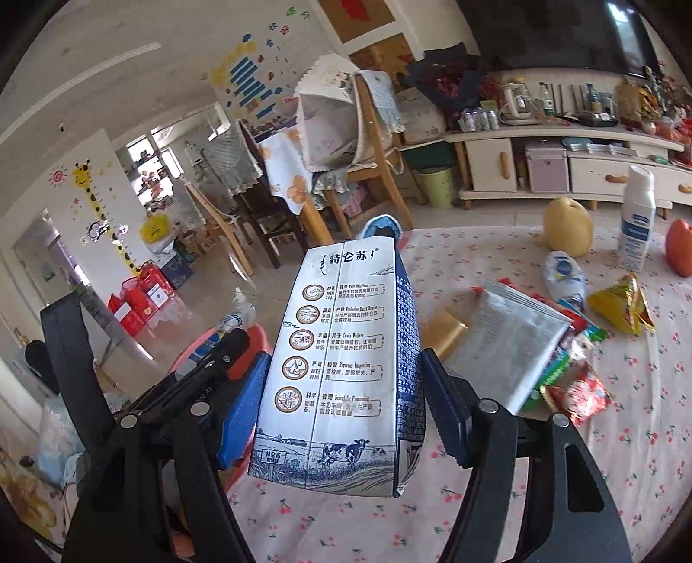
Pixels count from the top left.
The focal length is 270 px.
Q: At what distance from the camera does the surface at x=559, y=212 appear in cm?
A: 25.8
Q: Could you estimate how far the carton is from the camera in cm?
A: 10.1
